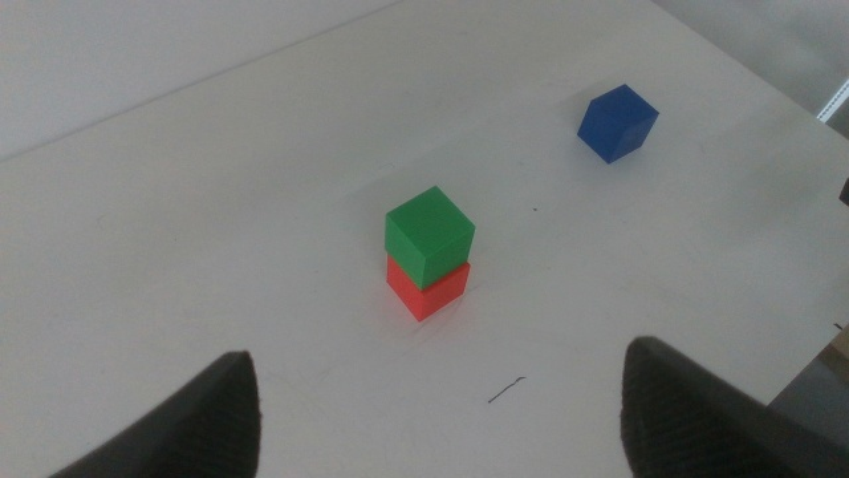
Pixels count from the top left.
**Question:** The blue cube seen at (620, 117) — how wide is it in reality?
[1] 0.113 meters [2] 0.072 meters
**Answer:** [2] 0.072 meters

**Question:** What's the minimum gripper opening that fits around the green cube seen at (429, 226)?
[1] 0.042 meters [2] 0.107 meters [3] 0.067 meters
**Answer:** [3] 0.067 meters

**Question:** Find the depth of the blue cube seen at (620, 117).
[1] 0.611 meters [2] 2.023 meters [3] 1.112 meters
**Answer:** [1] 0.611 meters

